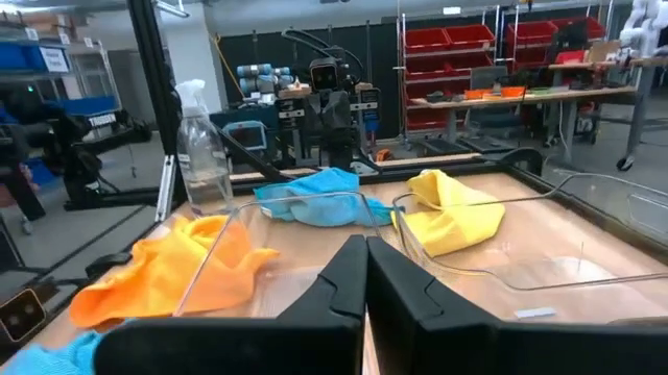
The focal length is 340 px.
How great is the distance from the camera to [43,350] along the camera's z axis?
0.918 feet

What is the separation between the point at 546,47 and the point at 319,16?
2.76 meters

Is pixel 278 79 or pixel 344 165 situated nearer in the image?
pixel 344 165

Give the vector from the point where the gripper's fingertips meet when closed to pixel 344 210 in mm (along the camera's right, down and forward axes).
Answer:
(3, 16, 442)

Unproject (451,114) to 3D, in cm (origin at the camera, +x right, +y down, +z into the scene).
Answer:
(103.7, -68.2, 304.8)

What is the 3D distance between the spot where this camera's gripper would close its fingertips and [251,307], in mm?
315

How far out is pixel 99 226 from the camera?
9.740 feet

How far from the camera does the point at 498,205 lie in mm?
534

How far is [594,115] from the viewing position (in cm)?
348.3

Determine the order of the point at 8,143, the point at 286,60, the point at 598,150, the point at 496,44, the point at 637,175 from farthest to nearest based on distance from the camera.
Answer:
the point at 286,60
the point at 496,44
the point at 598,150
the point at 637,175
the point at 8,143

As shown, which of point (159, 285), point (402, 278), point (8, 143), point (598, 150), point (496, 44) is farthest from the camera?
point (496, 44)

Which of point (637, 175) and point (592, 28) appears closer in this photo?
point (637, 175)

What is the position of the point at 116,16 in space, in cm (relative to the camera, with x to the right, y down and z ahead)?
(-256.9, -202.6, 390.3)

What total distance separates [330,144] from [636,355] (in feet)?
2.31

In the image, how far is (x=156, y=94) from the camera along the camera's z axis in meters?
0.69

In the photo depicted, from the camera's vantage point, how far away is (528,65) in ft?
12.98

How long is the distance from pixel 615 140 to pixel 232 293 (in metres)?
4.64

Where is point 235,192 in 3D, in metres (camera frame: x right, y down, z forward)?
(-0.225, 0.006, 0.753)

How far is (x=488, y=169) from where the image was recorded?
2.449ft

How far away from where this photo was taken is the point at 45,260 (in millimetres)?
2431

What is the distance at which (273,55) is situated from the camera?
4405mm

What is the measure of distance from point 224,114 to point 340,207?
2.27 m

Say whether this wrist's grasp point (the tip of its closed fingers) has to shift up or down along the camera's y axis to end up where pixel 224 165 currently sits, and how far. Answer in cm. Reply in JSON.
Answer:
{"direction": "up", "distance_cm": 6.4}

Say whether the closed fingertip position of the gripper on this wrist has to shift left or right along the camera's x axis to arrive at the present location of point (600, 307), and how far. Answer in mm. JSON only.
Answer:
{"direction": "right", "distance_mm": 250}

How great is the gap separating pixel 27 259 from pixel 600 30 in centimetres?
600.5

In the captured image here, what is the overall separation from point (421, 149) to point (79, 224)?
3.09 metres

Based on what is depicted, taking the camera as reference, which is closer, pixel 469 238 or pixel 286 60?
pixel 469 238
